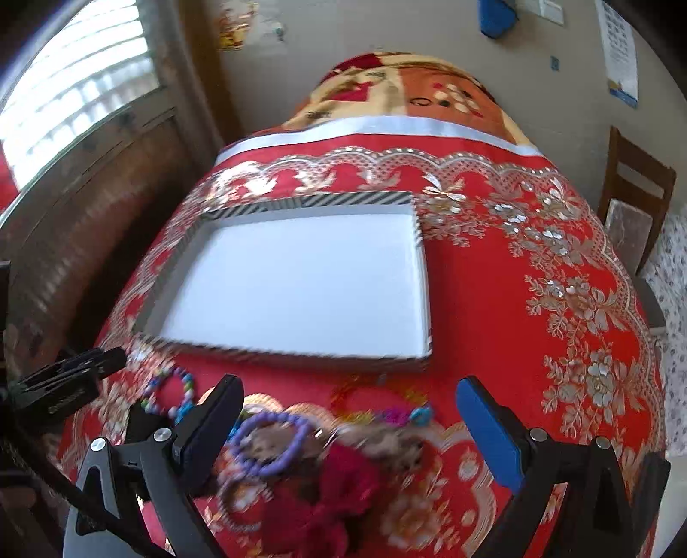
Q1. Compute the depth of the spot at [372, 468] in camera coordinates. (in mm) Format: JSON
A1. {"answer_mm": 146}

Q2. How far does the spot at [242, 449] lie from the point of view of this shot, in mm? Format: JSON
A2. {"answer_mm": 186}

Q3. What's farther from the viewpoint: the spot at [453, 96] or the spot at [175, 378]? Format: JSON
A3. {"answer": "spot at [453, 96]"}

